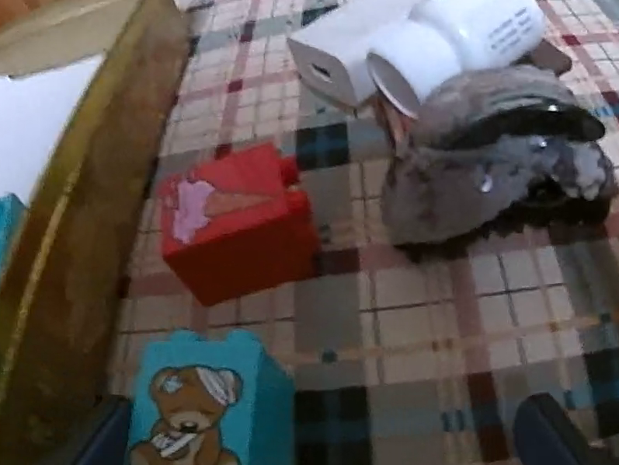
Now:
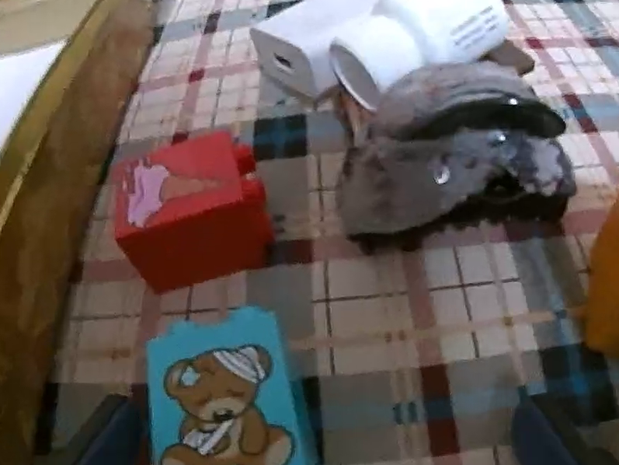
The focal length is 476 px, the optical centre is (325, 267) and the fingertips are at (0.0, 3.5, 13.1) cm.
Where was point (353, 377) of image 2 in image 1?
[401, 386]
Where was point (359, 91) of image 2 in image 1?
[399, 99]
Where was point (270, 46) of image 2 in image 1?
[307, 55]
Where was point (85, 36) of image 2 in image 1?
[122, 51]
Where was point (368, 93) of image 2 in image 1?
[408, 101]
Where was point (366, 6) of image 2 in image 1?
[401, 12]
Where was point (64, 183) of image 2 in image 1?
[109, 199]
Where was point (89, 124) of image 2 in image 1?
[131, 139]
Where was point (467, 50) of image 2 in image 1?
[504, 53]
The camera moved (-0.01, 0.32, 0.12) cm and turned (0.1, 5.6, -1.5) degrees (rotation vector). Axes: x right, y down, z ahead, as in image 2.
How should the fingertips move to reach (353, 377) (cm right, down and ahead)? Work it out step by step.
Same point in image 1: (401, 386)
Lens distortion: too large to triangulate
Estimated depth ≈ 12.5 cm
Right of the camera = (x − centre x) × depth ÷ focal length = (353 − 325) × 12.5 ÷ 476 = 0.7 cm
Down from the camera = (y − centre y) × depth ÷ focal length = (377 − 267) × 12.5 ÷ 476 = 2.9 cm
Offset = (right, down, depth) − fingertips = (0.7, 2.9, 12.5) − (0.0, 3.5, 13.1) = (0.7, -0.6, -0.6) cm
If I closed now, would that point be between the fingertips? yes
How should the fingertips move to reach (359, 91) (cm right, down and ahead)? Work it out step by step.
Same point in image 1: (399, 99)
Lens distortion: small
With the camera's turn undone = (399, 99) rotated by (-0.1, -5.6, 1.5) degrees = (356, 103)
Shift in y = 103 − 91 = 12 px
Pixels from centre = 103 − 267 = -164 px
Depth = (focal length × move down − pixels from centre × move ahead) ÷ shift = (476 × 0.32 − (-164) × 0.12) ÷ 12 = (152.32 − (-19.68)) ÷ 12 = 172 ÷ 12 = 14.3 cm
Right of the camera ≈ 1.1 cm
Down from the camera ≈ -5.6 cm
Offset = (right, down, depth) − fingertips = (1.1, -5.6, 14.3) − (0.0, 3.5, 13.1) = (1.1, -9.1, 1.2) cm
If I closed now, would that point be between the fingertips? no
